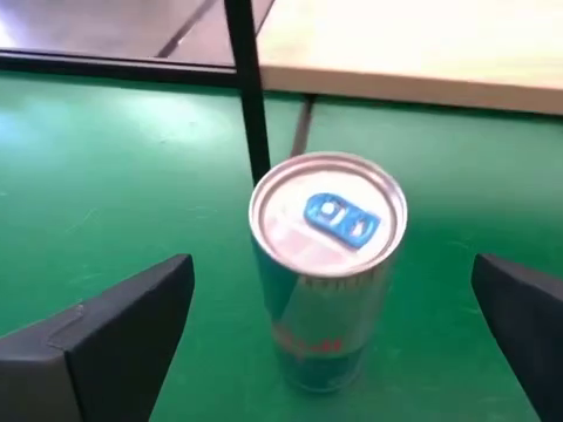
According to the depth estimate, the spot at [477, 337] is 23.1 centimetres from the camera.
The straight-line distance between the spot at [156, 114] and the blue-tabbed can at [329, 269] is 33.6 centimetres.
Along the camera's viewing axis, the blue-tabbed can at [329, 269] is 11.3 centimetres out.
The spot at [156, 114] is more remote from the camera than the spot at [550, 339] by 32.1 centimetres.
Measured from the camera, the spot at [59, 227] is 31.3 centimetres away.
